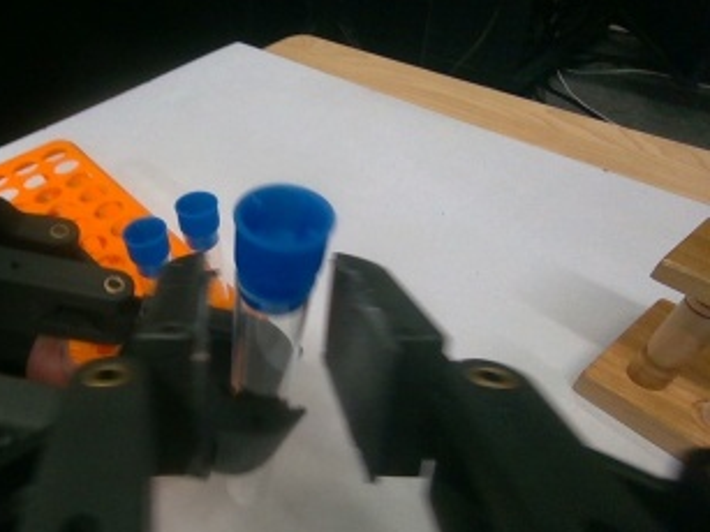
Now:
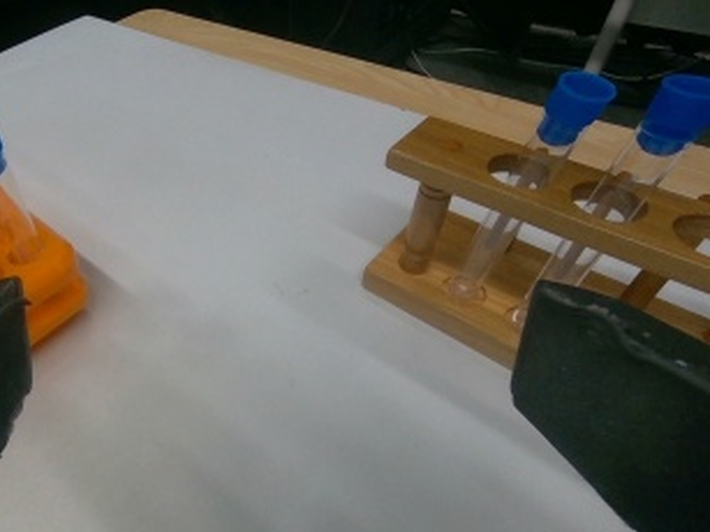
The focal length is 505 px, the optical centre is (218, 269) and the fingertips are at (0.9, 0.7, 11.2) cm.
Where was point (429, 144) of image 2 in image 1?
[707, 255]
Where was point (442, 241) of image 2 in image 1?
[700, 360]
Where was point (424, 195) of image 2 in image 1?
[694, 311]
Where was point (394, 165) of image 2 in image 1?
[661, 275]
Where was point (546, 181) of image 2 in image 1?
out of view
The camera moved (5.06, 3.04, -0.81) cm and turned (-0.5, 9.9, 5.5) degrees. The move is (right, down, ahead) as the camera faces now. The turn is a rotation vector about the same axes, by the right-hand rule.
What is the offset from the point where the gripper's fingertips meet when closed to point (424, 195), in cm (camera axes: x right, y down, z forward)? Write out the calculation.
Same point in image 1: (694, 311)
Lens distortion: small
Without the rotation = (694, 311) rotated by (0.5, -9.9, -5.5) degrees = (552, 265)
Shift in x = 552 − 424 = 128 px
Pixels from centre = 552 − 218 = 334 px
Depth = (focal length × move right − pixels from centre × move ahead) / shift = (505 × 5.06 − 334 × (-0.81)) / 128 = (2555.3 − (-270.54)) / 128 = 2825.84 / 128 = 22.1 cm
Right of the camera = (x − centre x) × depth / focal length = (424 − 218) × 22.1 / 505 = 9.0 cm
Down from the camera = (y − centre y) × depth / focal length = (195 − 269) × 22.1 / 505 = -3.2 cm
From the fingertips = (right, down, depth) − fingertips = (9.0, -3.2, 22.1) − (0.9, 0.7, 11.2) = (8.1, -3.9, 10.9) cm
Between the fingers? no
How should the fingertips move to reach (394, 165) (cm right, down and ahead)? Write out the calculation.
Same point in image 1: (661, 275)
Lens distortion: small
Without the rotation = (661, 275) rotated by (0.5, -9.9, -5.5) degrees = (525, 237)
Shift in x = 525 − 394 = 131 px
Pixels from centre = 525 − 218 = 307 px
Depth = (focal length × move right − pixels from centre × move ahead) / shift = (505 × 5.06 − 307 × (-0.81)) / 131 = (2555.3 − (-248.67)) / 131 = 2803.97 / 131 = 21.4 cm
Right of the camera = (x − centre x) × depth / focal length = (394 − 218) × 21.4 / 505 = 7.5 cm
Down from the camera = (y − centre y) × depth / focal length = (165 − 269) × 21.4 / 505 = -4.4 cm
From the fingertips = (right, down, depth) − fingertips = (7.5, -4.4, 21.4) − (0.9, 0.7, 11.2) = (6.6, -5.1, 10.2) cm
Between the fingers? no
